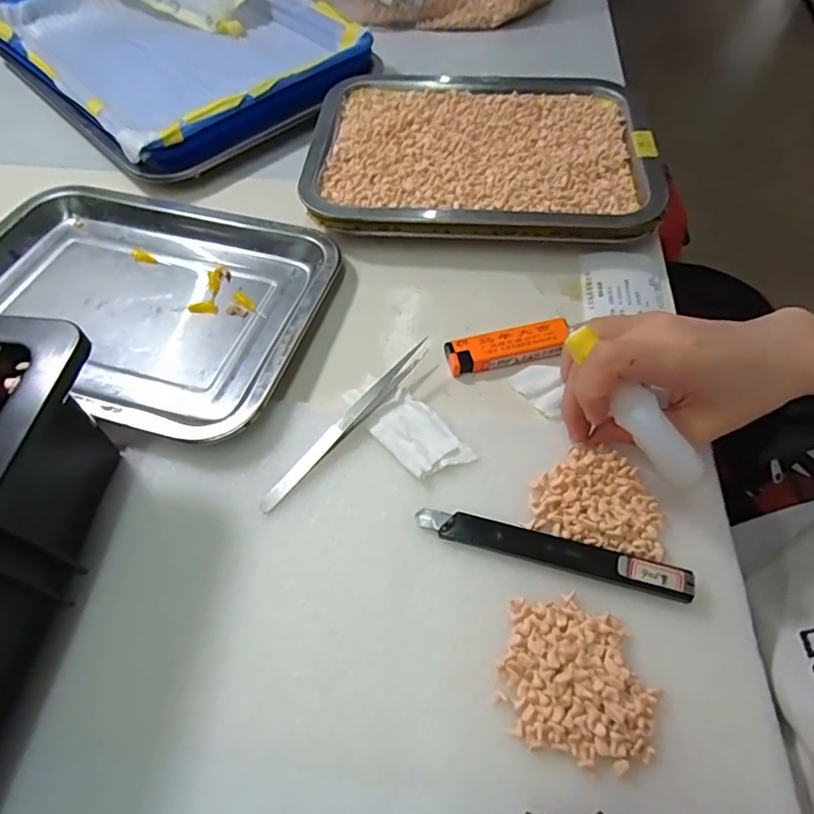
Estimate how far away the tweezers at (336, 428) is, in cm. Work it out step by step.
Edge pixels: (260, 508), (426, 347)
Real span across the line of sight ~ 13.7 cm
Span in the image = sqrt((426 - 260)**2 + (508 - 347)**2) = 231 px
Focal length ~ 520 px
Distance = focal length * real span / span in the image = 520 * 13.7 / 231 = 30.8 cm
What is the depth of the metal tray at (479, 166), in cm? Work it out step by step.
Edge pixels: (305, 159), (665, 173)
Real span across the line of sight ~ 28.9 cm
Span in the image = sqrt((665 - 305)**2 + (173 - 159)**2) = 360 px
Distance = focal length * real span / span in the image = 520 * 28.9 / 360 = 41.7 cm
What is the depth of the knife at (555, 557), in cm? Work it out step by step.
Edge pixels: (415, 516), (695, 589)
Real span across the line of sight ~ 14.5 cm
Span in the image = sqrt((695 - 415)**2 + (589 - 516)**2) = 289 px
Distance = focal length * real span / span in the image = 520 * 14.5 / 289 = 26.1 cm
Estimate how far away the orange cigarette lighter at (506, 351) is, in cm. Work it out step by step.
Edge pixels: (445, 358), (569, 331)
Real span across the line of sight ~ 8.1 cm
Span in the image = sqrt((569 - 445)**2 + (358 - 331)**2) = 127 px
Distance = focal length * real span / span in the image = 520 * 8.1 / 127 = 33.2 cm
